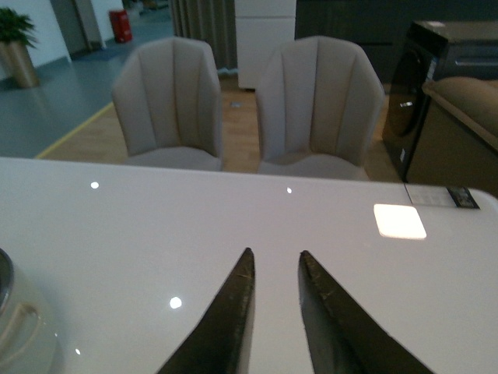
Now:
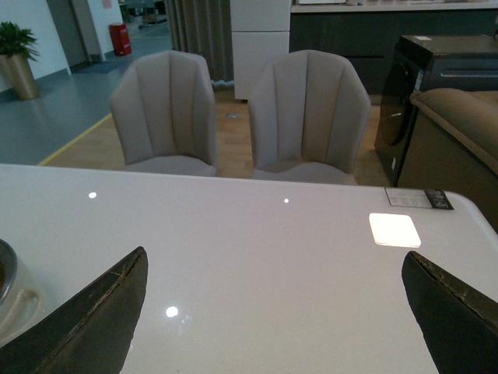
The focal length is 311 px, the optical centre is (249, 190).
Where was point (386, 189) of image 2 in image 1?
[406, 186]
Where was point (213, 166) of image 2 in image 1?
[219, 158]
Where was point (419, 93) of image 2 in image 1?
[432, 82]
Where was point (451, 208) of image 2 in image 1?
[477, 207]
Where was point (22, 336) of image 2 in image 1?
on the gripper
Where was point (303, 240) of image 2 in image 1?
[318, 240]
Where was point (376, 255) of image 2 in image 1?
[397, 257]
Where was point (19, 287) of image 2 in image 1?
[16, 302]
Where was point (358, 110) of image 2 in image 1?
[371, 100]
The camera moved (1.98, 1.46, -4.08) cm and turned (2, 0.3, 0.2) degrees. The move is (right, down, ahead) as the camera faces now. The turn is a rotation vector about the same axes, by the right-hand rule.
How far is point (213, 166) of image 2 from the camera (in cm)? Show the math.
In image 1: (219, 158)
Lens distortion: small
Without the rotation = (219, 158) rotated by (-2, -0.3, -0.2) degrees = (217, 169)
Disparity in x = 217 - 213 = 4 px, too small to triangulate
Depth ≈ 133.0 cm
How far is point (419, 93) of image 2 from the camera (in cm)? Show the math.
In image 1: (432, 82)
Lens distortion: small
Without the rotation = (432, 82) rotated by (-2, -0.3, -0.2) degrees = (427, 94)
Disparity in x = 427 - 419 = 8 px, too small to triangulate
Depth ≈ 164.0 cm
